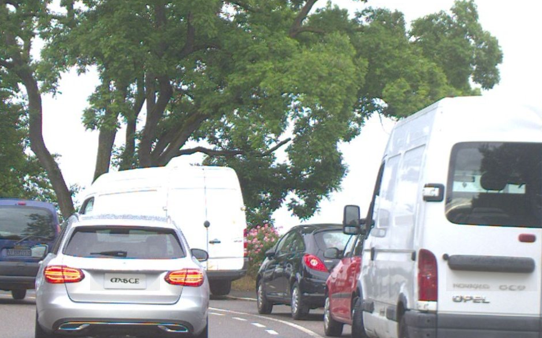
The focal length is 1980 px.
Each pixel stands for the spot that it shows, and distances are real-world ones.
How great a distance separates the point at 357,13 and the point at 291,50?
5.02 metres

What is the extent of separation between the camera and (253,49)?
45.1m

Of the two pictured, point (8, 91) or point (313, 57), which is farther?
point (8, 91)

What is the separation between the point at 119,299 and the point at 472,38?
104 feet

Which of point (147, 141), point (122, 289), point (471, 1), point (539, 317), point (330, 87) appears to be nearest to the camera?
point (539, 317)

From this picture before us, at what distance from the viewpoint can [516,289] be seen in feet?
51.2

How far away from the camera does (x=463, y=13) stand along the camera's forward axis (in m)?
50.5

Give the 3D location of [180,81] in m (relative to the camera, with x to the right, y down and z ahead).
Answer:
(-2.24, -2.16, 49.13)

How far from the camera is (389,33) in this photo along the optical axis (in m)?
47.7

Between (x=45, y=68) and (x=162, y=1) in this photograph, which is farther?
(x=45, y=68)

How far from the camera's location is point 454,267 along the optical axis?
1561cm

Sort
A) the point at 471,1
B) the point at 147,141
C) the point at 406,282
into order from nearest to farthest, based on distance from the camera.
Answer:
the point at 406,282
the point at 471,1
the point at 147,141

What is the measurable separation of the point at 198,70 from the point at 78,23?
10.6ft

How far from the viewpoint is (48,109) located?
172 feet

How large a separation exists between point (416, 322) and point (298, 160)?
36268 millimetres

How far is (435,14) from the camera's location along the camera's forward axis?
55678mm

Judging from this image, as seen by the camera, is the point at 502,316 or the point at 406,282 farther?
the point at 406,282

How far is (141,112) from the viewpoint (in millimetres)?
45544

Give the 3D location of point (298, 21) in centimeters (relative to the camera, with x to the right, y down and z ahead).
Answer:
(71, -383, 5194)

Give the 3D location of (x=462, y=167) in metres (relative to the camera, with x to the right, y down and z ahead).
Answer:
(1.50, -0.01, 15.67)

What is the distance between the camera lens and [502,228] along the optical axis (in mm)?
15610

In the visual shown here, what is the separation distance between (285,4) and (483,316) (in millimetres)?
40091

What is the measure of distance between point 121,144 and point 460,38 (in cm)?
951
